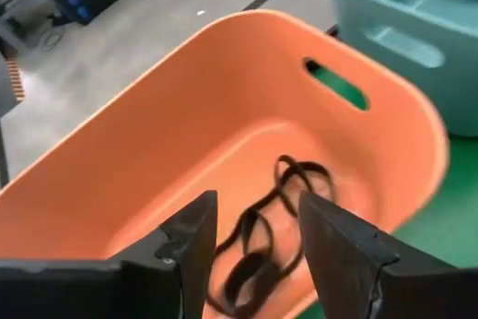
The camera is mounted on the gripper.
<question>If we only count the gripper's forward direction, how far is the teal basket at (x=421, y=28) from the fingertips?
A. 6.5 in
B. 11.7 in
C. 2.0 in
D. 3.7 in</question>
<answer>D</answer>
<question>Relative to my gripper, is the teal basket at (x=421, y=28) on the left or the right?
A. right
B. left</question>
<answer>A</answer>
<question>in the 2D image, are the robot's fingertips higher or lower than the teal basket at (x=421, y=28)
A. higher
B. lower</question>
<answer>B</answer>
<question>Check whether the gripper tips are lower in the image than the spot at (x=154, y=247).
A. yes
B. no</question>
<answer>B</answer>
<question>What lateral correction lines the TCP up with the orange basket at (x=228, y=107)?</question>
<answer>left 0.3 in</answer>
